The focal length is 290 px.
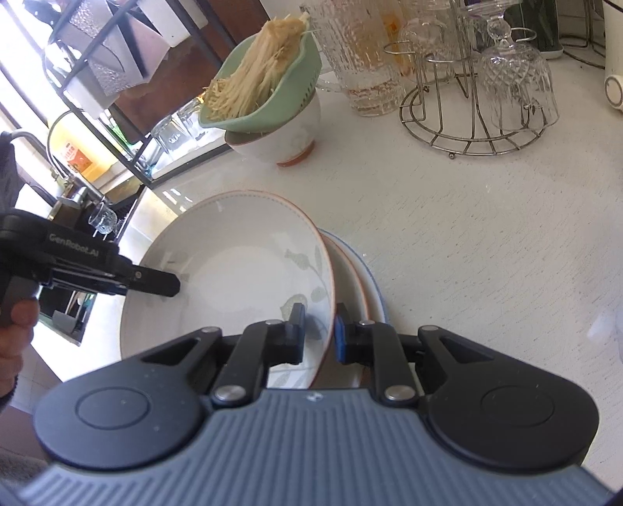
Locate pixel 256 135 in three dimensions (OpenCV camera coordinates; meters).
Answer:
(-0.058, -0.102, 0.267)

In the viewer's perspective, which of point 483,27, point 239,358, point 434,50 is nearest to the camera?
point 239,358

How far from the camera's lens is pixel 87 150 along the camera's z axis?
0.64 meters

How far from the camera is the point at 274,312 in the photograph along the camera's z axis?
16.8 cm

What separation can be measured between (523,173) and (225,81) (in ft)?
1.06

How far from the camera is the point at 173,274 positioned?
189 mm

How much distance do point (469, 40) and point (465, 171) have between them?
147 mm

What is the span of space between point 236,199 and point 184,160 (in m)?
0.35

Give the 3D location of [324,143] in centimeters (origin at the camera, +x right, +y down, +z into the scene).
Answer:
(1.2, -11.2, 32.8)

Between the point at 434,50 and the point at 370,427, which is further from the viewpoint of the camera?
the point at 434,50

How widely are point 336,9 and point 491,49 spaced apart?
159 mm

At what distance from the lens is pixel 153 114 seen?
17.86 inches

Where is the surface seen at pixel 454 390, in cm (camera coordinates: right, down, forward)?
(3.1, 3.4, 5.2)

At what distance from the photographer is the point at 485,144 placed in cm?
22.5

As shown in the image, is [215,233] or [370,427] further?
[215,233]

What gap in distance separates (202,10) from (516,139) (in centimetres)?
42.9

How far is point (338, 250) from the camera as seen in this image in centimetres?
15.5

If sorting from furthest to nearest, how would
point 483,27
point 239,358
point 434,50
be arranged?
point 434,50 → point 483,27 → point 239,358

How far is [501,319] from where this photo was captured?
0.15 metres

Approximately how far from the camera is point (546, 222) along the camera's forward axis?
0.533 ft

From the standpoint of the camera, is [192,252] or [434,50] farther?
[434,50]

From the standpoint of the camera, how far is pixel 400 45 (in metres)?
0.24

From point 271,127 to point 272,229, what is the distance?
0.415 feet
